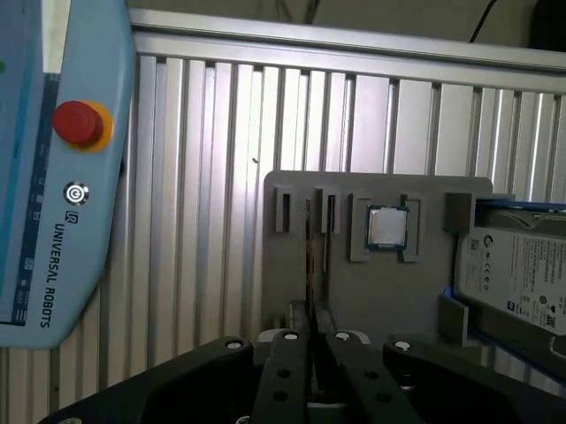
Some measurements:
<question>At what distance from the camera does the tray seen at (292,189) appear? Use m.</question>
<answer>Around 0.274 m.</answer>
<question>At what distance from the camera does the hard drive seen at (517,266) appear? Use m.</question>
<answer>Around 0.240 m.</answer>
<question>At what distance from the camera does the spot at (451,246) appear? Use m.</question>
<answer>Around 0.313 m.</answer>
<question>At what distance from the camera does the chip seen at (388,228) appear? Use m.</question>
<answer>Around 0.294 m.</answer>
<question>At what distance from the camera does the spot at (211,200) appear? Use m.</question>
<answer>Around 0.296 m.</answer>
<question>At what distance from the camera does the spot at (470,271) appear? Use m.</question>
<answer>Around 0.288 m.</answer>
